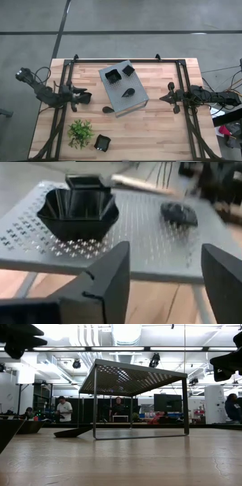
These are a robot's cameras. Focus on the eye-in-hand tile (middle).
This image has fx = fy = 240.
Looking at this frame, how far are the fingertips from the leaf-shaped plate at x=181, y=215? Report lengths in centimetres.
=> 28.4 cm.
